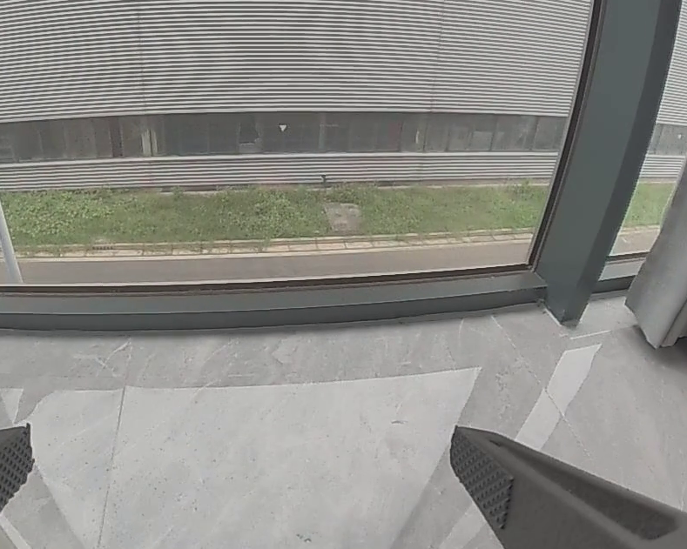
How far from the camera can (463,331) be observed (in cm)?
102.9

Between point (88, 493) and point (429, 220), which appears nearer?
point (88, 493)

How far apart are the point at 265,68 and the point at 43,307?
0.669 meters

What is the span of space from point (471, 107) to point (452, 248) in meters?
0.337

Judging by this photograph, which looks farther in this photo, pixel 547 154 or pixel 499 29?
pixel 547 154

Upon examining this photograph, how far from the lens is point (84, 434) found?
0.665 m

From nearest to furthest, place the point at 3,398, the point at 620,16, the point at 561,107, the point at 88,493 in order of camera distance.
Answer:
the point at 88,493 → the point at 3,398 → the point at 620,16 → the point at 561,107

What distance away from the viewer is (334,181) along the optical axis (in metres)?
0.901

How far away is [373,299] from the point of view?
1.011 m

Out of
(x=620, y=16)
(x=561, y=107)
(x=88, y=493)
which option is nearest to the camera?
(x=88, y=493)

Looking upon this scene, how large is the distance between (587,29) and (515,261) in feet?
1.870

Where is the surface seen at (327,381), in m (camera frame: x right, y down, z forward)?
(-0.026, 0.202, 0.864)

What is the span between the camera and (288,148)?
83.3 cm

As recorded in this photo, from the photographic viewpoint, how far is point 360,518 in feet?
2.140

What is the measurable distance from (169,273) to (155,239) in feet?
0.296

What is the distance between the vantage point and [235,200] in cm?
86.6

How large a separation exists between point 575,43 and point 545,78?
10.4 centimetres

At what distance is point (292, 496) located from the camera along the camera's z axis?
2.171ft

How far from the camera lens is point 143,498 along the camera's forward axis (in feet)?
1.987

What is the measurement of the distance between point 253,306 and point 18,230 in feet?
1.720

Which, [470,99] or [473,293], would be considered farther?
[473,293]

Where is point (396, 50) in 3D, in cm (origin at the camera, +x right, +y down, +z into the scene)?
(11.1, -40.2, 77.8)

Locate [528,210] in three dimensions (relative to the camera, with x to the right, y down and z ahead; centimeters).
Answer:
(44.8, -14.4, 108.7)
